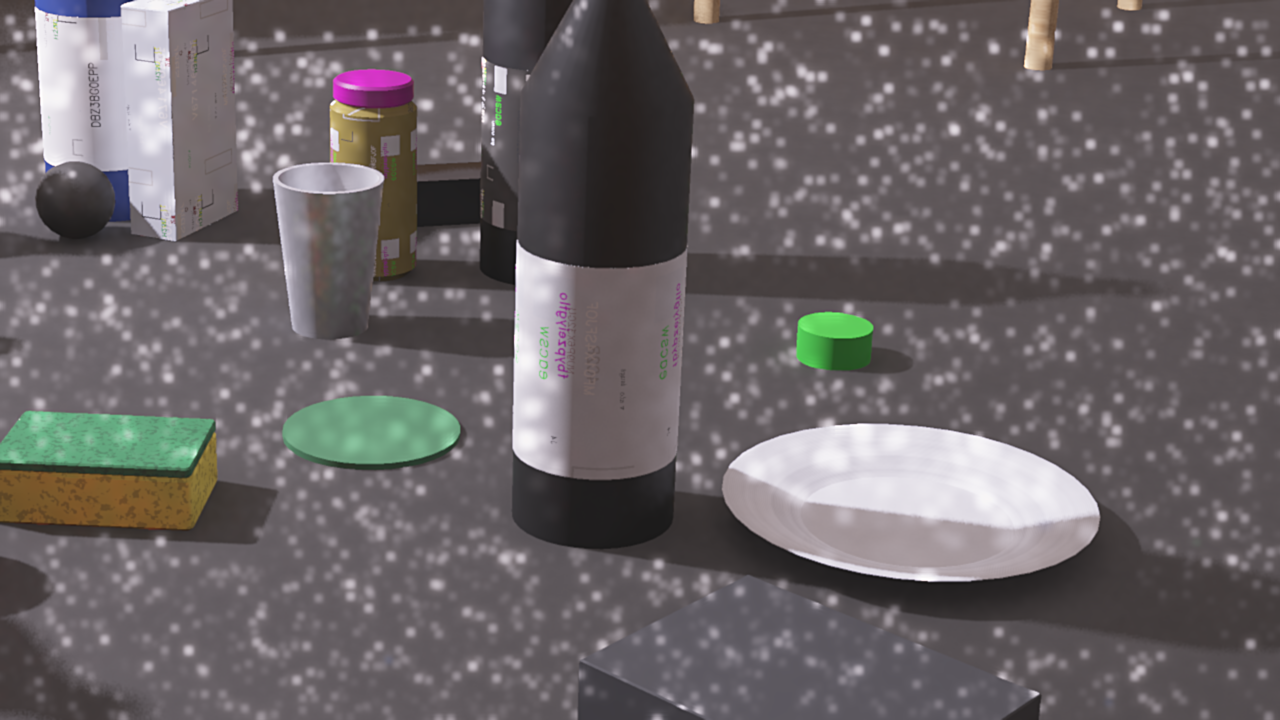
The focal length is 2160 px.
Input: In this picture, how far from the camera is the spot at (659, 377)?
[A] 1.12 meters
[B] 2.04 meters
Output: A
Input: For this image, determine the depth of the spot at (608, 255).
[A] 1.08 meters
[B] 0.50 meters
Output: A
Input: Is the spot at (199, 132) more distant from the camera than 0.9 meters?
[A] Yes
[B] No
Output: A
Input: What's the z-distance of the jar at (386, 148) from the camera?
[A] 1.49 meters
[B] 2.60 meters
Output: A
Input: Give me the range from the camera to the spot at (641, 441).
[A] 1.81 meters
[B] 1.12 meters
[C] 2.91 meters
Output: B
